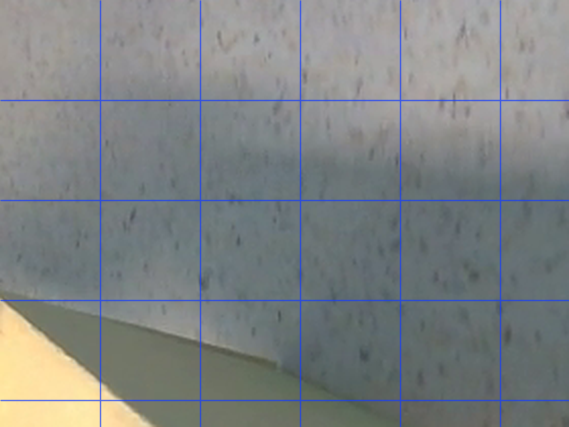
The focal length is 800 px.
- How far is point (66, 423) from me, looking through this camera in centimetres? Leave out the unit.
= 12.9
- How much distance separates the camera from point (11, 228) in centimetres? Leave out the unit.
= 42.8
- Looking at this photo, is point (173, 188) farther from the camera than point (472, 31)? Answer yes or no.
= yes
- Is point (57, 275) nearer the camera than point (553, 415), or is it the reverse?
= point (553, 415)
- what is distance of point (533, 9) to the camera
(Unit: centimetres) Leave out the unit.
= 25.5
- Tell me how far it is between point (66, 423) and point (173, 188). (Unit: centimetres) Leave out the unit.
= 21.8
